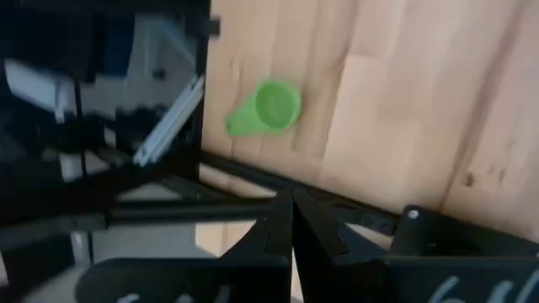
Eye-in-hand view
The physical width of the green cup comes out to 2.3 inches.
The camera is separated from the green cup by 13.4 inches.
